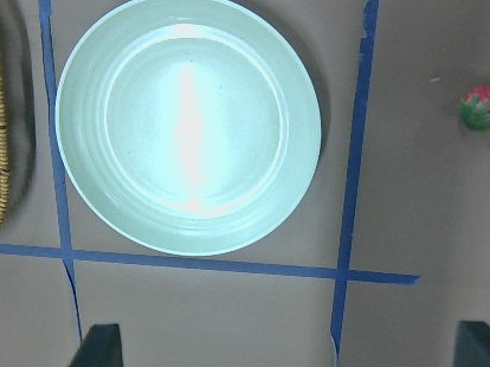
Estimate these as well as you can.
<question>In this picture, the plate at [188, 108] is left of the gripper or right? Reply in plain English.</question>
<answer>The lateral correction needed for the plate at [188, 108] is to the left.</answer>
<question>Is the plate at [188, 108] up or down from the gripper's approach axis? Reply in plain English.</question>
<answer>For pointing at the plate at [188, 108], the required vertical shift in gripper coordinates is up.</answer>
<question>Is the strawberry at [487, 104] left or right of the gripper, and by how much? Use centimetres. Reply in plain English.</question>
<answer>The left/right displacement of the strawberry at [487, 104] relative to the tool tip is 14.5 cm right.</answer>
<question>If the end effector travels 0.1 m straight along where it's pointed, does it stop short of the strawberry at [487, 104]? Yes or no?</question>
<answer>yes</answer>
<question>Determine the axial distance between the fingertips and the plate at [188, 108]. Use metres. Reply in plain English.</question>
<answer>The along-axis distance from the fingertips to the plate at [188, 108] works out to 0.274 m.</answer>
